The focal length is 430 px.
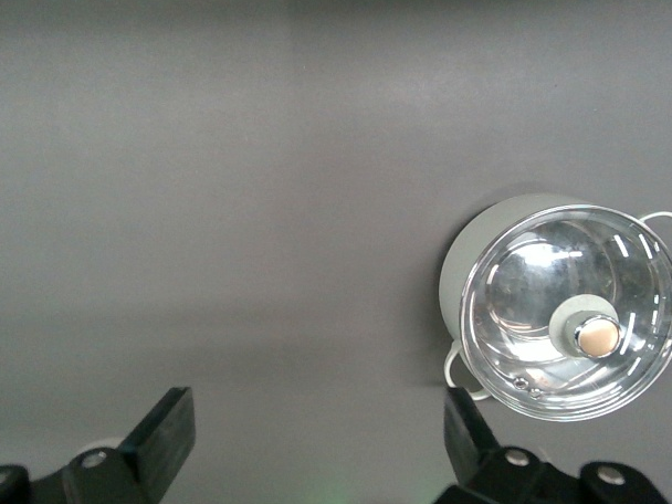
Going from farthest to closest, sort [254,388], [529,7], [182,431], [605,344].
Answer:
[254,388] → [529,7] → [605,344] → [182,431]

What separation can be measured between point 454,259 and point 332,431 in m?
0.323

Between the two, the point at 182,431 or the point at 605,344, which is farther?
the point at 605,344

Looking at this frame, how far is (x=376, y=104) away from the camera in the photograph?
55.5 cm

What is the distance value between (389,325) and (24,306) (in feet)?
1.747

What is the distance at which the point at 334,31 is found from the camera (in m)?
0.540

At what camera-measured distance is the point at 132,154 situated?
1.894ft

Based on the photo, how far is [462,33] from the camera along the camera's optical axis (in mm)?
535

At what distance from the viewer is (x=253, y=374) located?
0.630 m

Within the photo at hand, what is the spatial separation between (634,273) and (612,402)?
156mm

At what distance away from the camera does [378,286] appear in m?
0.599

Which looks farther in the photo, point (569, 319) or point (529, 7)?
point (529, 7)

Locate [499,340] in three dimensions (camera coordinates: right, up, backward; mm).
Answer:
(213, -116, -556)

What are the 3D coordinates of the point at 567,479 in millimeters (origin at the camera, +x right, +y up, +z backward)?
(57, -56, -104)

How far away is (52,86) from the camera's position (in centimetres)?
56.5

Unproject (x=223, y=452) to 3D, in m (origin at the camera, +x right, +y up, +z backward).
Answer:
(-0.173, -0.309, -0.657)

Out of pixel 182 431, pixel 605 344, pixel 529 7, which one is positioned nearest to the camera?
pixel 182 431

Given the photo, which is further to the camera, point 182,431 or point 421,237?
point 421,237

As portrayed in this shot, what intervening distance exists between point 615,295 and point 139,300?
0.646 meters

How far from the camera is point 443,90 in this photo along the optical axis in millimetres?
548

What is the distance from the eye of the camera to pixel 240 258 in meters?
0.599

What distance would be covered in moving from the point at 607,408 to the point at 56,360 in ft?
2.433

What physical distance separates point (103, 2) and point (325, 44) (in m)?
0.290
